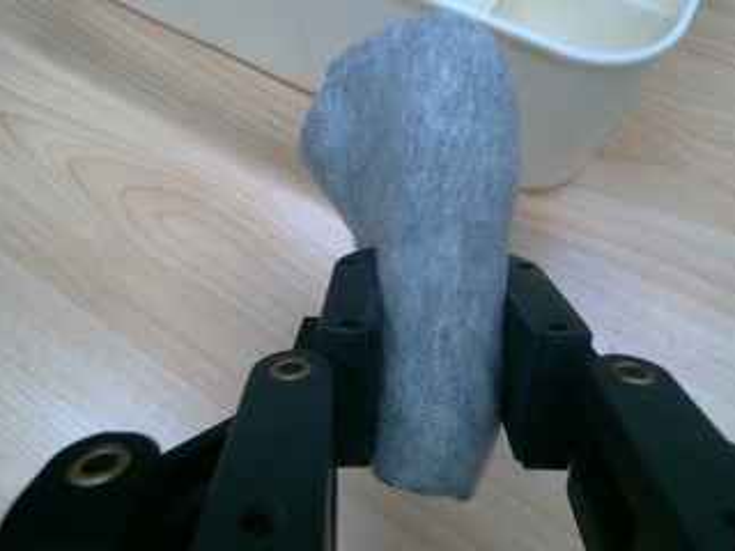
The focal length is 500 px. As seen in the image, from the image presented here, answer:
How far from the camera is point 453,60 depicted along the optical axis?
0.265ft

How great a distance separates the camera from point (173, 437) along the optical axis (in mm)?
173

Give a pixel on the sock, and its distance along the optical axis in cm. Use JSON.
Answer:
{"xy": [435, 230], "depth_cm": 8.3}

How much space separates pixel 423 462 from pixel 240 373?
0.115 m

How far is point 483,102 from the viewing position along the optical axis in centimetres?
8.2

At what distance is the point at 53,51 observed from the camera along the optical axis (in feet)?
0.802

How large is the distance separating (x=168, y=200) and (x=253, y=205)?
0.036m

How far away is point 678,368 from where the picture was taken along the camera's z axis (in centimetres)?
17.0

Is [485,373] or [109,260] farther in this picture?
[109,260]

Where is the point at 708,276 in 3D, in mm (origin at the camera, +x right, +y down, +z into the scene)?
(129, 0, 182)

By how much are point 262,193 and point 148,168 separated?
52 millimetres

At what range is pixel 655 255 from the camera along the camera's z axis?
0.186m

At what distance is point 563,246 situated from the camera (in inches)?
7.49

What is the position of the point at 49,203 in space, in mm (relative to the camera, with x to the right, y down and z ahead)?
(-131, -30, 212)

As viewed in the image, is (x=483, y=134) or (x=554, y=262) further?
(x=554, y=262)

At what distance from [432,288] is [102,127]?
0.668ft

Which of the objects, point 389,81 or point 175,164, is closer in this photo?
point 389,81

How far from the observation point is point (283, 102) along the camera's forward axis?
8.85 inches
